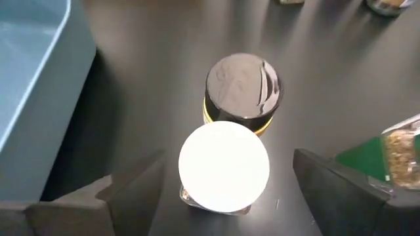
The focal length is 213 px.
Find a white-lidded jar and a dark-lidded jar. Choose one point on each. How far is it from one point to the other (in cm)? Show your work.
White-lidded jar: pixel (223, 166), depth ≈ 10.1 cm
Dark-lidded jar: pixel (243, 88), depth ≈ 11.5 cm
Offset in the image plane ≈ 4.0 cm
Depth offset = 11.5 − 10.1 = 1.4 cm
Straight-line distance = √(offset in the image plane² + depth offset²) = √(4.0² + 1.4²) = 4.2 cm
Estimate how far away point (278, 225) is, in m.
0.190
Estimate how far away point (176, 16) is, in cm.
28.8
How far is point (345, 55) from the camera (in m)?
0.273
